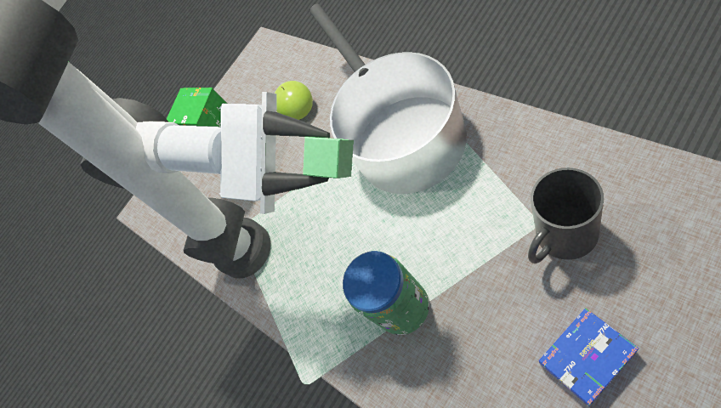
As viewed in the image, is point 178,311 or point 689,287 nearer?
point 689,287

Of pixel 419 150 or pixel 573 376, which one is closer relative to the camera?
pixel 573 376

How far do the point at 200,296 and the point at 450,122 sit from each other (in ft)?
4.89

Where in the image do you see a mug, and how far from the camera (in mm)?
(565, 207), 702 mm

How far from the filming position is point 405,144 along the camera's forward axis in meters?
0.85

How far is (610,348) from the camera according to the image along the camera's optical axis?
0.59 m

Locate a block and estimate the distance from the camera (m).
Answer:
(327,157), 0.497 m

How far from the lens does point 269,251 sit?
0.85 m

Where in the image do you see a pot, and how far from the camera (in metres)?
(397, 116), 0.879 metres

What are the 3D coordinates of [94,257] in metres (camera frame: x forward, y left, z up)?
(2.215, 1.195, -0.243)

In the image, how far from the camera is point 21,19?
40.7cm

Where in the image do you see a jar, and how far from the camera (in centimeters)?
(385, 292), 60.0 centimeters

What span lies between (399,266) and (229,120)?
0.27 meters

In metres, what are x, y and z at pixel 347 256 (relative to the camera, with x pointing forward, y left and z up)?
(0.801, 0.021, -0.085)

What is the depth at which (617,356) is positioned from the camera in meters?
0.58

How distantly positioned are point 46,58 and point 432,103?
1.955 ft

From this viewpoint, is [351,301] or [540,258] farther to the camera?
[540,258]

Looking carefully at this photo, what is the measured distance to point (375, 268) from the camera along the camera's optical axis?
0.62 m

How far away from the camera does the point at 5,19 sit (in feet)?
1.32

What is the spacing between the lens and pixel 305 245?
839 mm

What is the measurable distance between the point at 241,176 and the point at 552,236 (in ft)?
1.27
